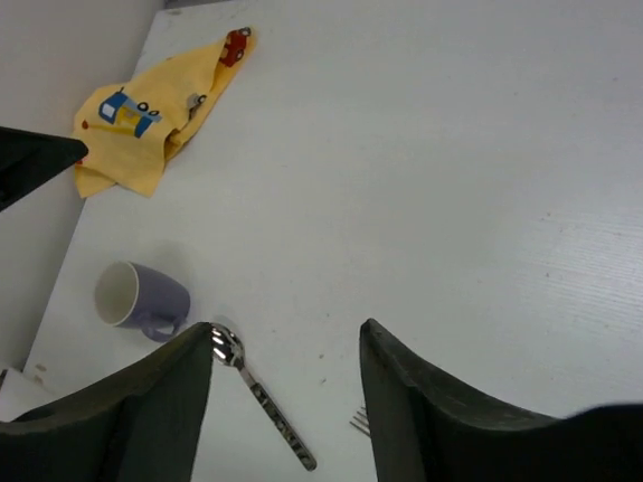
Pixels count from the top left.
the grey mug how wide
The grey mug: about 7.6 centimetres.
From this vantage point, how far off is the yellow cloth placemat?
Maybe 68.3 centimetres.
Report the longest visible dimension of the grey mug.
About 11.8 centimetres.
